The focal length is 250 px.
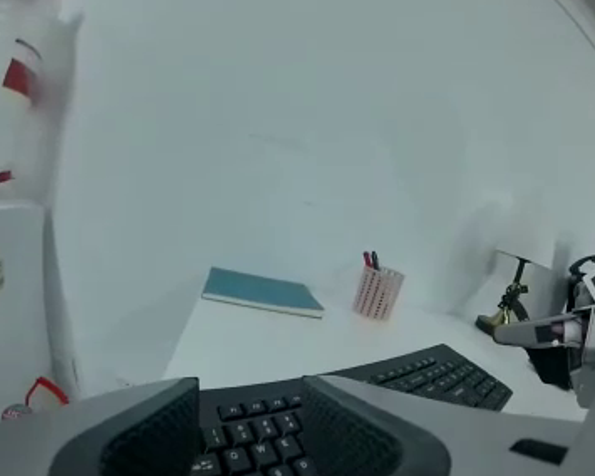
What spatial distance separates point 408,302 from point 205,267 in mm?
520

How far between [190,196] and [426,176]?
1.829 feet

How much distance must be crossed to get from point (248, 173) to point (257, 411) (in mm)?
452

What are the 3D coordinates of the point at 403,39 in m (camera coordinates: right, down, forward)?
(0.276, -0.496, 0.536)

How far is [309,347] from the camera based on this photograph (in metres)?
0.338

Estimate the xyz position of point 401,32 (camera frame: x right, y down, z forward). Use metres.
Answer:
(0.275, -0.515, 0.533)

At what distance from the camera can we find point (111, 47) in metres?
0.420

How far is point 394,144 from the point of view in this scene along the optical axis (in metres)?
0.570

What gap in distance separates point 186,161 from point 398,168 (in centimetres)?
47.7

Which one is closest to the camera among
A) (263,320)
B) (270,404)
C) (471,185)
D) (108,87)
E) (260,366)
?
(270,404)

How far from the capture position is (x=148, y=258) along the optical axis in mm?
509

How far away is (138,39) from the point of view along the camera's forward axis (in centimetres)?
43.0

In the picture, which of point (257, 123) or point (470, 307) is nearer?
point (257, 123)

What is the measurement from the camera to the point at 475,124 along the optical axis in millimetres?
608

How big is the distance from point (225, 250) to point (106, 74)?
50.5cm

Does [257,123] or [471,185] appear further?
[471,185]

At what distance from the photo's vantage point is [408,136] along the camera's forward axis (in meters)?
0.574

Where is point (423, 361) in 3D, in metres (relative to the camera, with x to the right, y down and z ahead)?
(0.184, 0.173, 0.327)

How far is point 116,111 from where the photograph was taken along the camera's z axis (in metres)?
0.450

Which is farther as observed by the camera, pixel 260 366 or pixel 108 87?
pixel 108 87

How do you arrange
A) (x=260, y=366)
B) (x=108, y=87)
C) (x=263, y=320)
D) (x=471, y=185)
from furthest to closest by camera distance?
(x=471, y=185) > (x=108, y=87) > (x=263, y=320) > (x=260, y=366)

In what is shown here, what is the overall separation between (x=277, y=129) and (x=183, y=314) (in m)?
0.470

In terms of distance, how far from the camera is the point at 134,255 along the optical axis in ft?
1.651
